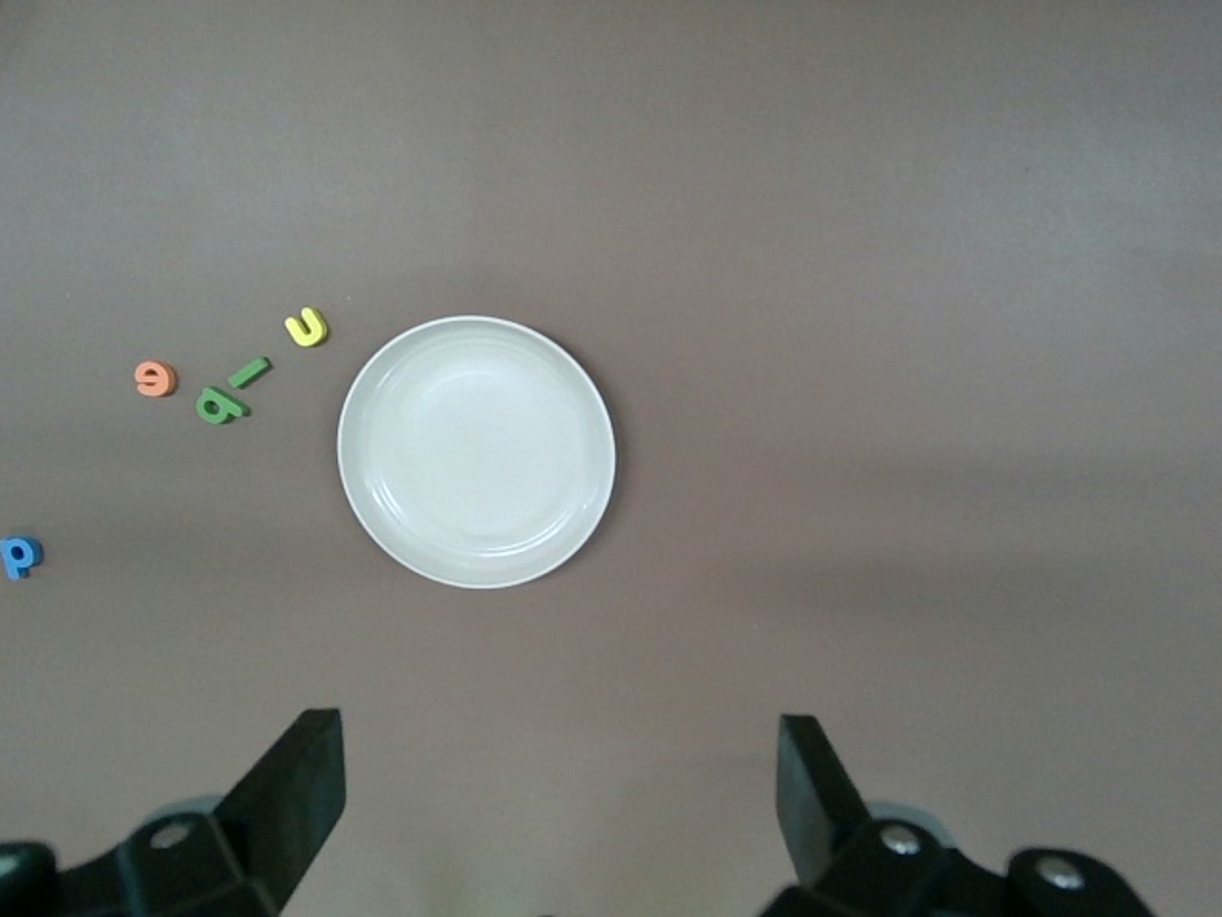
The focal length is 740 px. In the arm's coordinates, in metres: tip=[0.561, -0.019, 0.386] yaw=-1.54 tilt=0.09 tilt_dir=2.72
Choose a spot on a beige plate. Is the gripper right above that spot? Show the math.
Beige plate: at (478, 451)
Going straight down, the gripper lands at: (616, 443)
Offset right in the picture: about -0.102 m
Offset up in the picture: about -0.009 m
Picture right, in the arm's axes = (cos(yaw), sin(yaw)) = (cos(-1.54), sin(-1.54)) = (0.031, -1.000)
Picture up, in the arm's axes = (-sin(yaw), cos(yaw)) = (1.000, 0.031)
Move = offset right * picture right + offset up * picture up = -0.102 * (0.031, -1.000) + (-0.009) * (1.000, 0.031) = (-0.012, 0.102) m
New position = tip + move = (0.561, -0.019) + (-0.012, 0.102) = (0.549, 0.083) m
Length of the move = sqrt((-0.012)^2 + 0.102^2) = 0.103 m
Lined up (within 0.02 m)? 0.103 >= 0.02, so no
